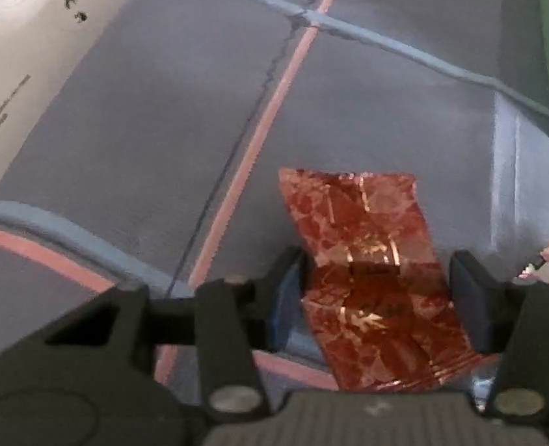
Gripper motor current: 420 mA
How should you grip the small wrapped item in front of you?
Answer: Gently, without crushing or tearing it
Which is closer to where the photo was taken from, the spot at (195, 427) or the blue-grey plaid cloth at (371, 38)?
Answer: The spot at (195, 427).
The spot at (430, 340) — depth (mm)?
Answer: Roughly 139 mm.
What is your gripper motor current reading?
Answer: 420 mA
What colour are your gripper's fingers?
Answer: Black
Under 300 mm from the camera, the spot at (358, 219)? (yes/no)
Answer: Yes.
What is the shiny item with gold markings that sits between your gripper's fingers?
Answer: A small sealed packet
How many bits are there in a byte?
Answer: Eight
